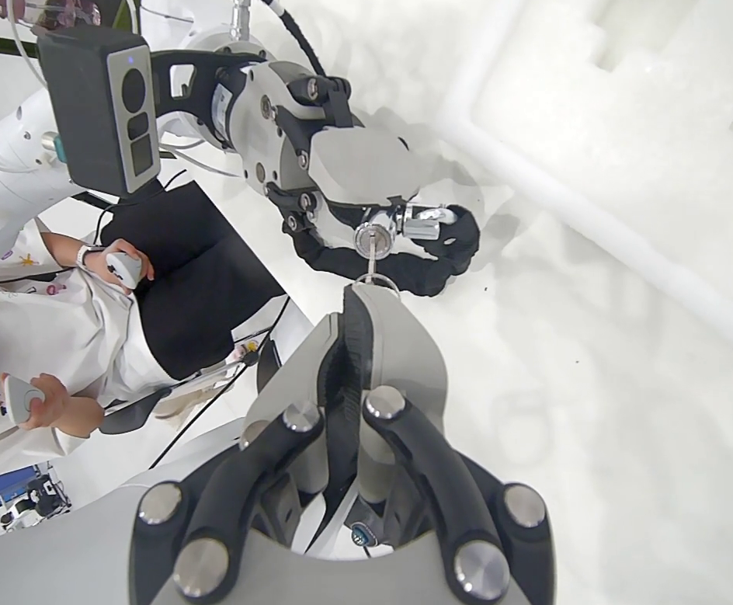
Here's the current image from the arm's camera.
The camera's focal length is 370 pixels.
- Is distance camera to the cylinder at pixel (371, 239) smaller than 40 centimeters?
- Yep.
